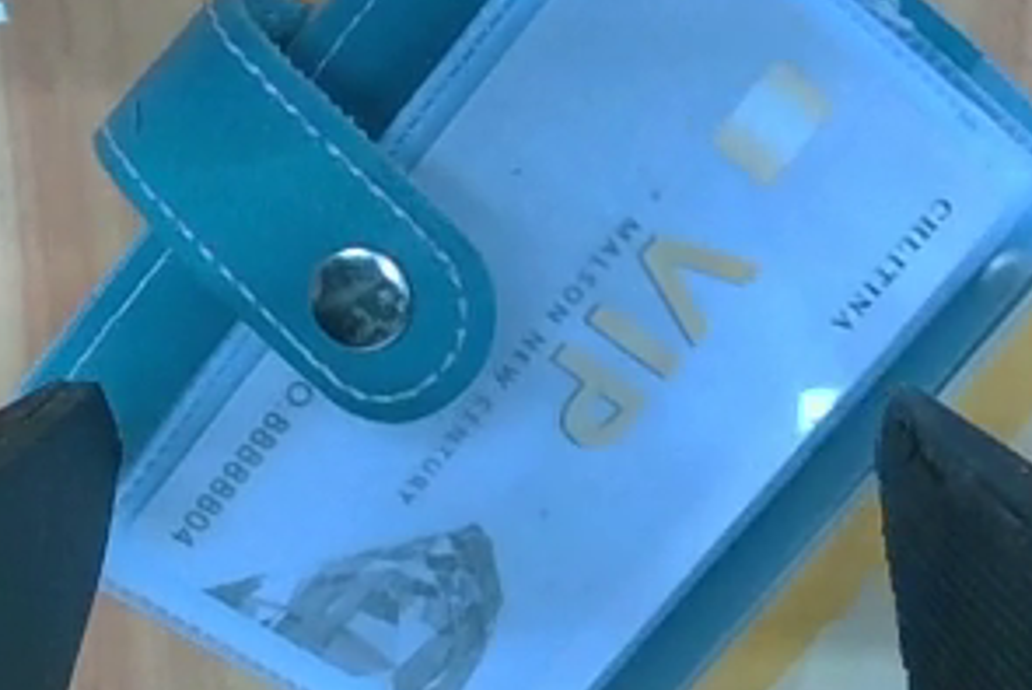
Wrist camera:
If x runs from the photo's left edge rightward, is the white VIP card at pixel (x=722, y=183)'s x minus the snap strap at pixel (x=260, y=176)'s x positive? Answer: yes
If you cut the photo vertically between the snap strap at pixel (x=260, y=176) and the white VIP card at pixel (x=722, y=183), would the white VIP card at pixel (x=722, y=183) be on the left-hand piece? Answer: no
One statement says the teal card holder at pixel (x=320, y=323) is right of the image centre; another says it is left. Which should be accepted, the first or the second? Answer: the second
